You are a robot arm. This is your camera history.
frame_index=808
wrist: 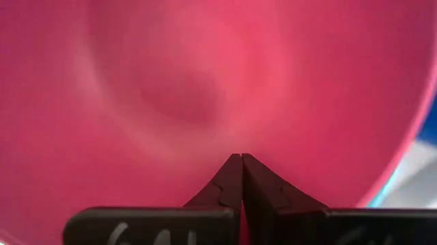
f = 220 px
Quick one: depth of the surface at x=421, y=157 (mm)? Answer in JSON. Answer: {"value_mm": 187}
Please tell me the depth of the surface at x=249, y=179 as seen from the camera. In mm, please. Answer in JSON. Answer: {"value_mm": 83}
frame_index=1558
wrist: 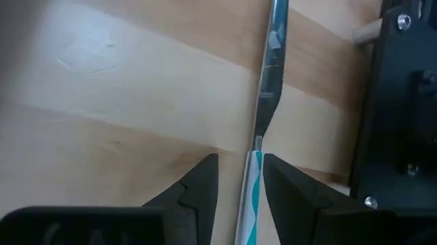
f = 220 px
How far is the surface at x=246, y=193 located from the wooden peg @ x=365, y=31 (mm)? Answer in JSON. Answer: {"value_mm": 124}
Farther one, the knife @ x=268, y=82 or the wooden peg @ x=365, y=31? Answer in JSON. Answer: {"value": "wooden peg"}
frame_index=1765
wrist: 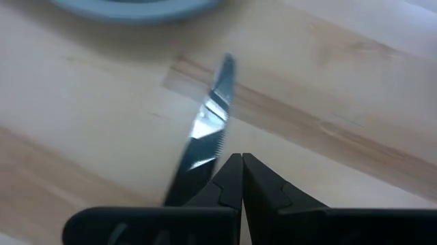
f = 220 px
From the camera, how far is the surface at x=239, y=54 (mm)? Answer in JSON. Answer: {"value_mm": 125}
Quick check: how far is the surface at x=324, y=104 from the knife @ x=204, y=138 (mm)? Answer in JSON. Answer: {"value_mm": 68}
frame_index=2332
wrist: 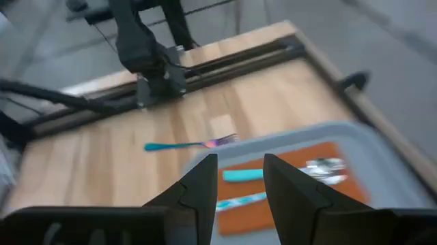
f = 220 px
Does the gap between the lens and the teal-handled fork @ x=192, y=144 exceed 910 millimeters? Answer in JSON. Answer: {"value": false}
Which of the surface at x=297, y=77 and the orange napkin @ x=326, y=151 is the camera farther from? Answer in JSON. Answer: {"value": "surface at x=297, y=77"}
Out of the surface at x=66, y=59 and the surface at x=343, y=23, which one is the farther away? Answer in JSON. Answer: {"value": "surface at x=66, y=59"}
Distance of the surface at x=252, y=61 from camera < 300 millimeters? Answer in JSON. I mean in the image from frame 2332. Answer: {"value": false}
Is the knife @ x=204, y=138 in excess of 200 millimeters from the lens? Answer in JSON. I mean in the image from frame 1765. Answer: {"value": false}
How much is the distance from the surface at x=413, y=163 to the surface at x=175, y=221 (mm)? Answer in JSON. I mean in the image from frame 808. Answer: {"value_mm": 232}
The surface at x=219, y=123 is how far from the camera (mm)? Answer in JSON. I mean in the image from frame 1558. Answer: {"value_mm": 106}
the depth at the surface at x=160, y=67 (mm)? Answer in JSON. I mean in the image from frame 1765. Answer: {"value_mm": 120}
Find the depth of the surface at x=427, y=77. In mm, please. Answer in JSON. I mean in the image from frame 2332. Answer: {"value_mm": 1471}
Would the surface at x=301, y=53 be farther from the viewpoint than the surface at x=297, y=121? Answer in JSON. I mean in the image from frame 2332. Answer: {"value": true}
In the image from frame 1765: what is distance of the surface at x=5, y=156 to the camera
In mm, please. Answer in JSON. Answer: {"value_mm": 102}
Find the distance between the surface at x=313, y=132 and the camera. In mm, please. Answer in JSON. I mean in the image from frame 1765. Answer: {"value_mm": 115}
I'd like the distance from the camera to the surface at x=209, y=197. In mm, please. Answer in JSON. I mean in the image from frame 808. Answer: {"value_mm": 63}
